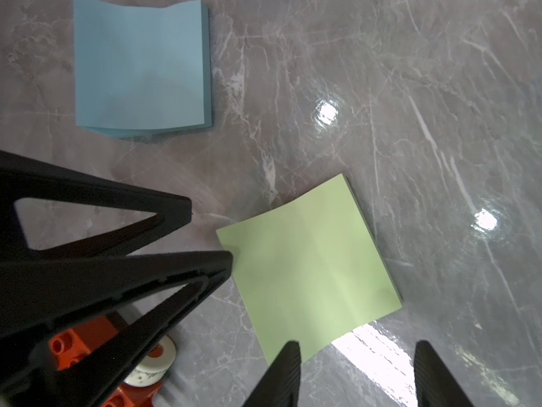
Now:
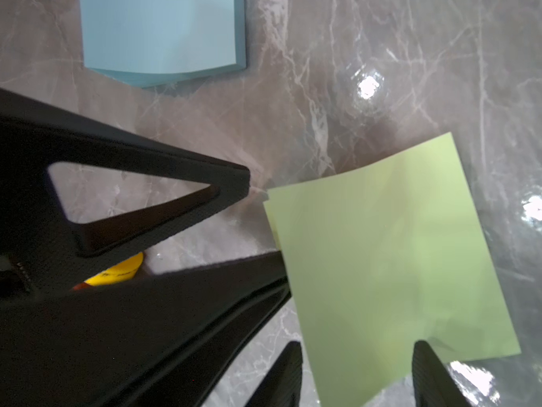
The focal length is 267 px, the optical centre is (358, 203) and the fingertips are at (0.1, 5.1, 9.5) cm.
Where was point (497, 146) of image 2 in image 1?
[385, 180]
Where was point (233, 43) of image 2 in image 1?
[202, 108]
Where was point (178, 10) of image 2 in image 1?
[156, 83]
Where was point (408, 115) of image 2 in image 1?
[330, 160]
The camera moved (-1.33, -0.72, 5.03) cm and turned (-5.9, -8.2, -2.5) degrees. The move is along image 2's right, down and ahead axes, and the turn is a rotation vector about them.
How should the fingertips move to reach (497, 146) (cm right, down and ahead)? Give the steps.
Same point in image 1: (385, 180)
Lens distortion: small
With the camera's turn undone = (385, 180) rotated by (5.9, 8.2, 2.5) degrees = (427, 153)
Shift in x = 427 - 497 = -70 px
Pixels from centre = 427 - 358 = 69 px
Depth = (focal length * move right - pixels from centre * move ahead) / shift = (267 * (-1.33) - 69 * 5.03) / (-70) = (-355.11 - 347.07) / (-70) = -702.18 / (-70) = 10.0 cm
Right of the camera ~ 5.3 cm
Down from the camera ~ -2.0 cm
From the fingertips = (right, down, depth) - fingertips = (5.3, -2.0, 10.0) - (0.1, 5.1, 9.5) = (5.2, -7.1, 0.5) cm
Between the fingers? no
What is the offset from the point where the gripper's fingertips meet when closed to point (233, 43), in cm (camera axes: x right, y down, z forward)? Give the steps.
Same point in image 1: (202, 108)
Lens distortion: small
With the camera's turn undone = (202, 108) rotated by (5.9, 8.2, 2.5) degrees = (249, 78)
Shift in y = 78 - 43 = 35 px
Pixels from centre = 78 - 203 = -125 px
Depth = (focal length * move down - pixels from centre * move ahead) / shift = (267 * (-0.72) - (-125) * 5.03) / 35 = (-192.24 - (-628.75)) / 35 = 436.51 / 35 = 12.5 cm
Right of the camera ~ -5.8 cm
Down from the camera ~ -7.0 cm
From the fingertips = (right, down, depth) - fingertips = (-5.8, -7.0, 12.5) - (0.1, 5.1, 9.5) = (-5.9, -12.1, 3.0) cm
Between the fingers? no
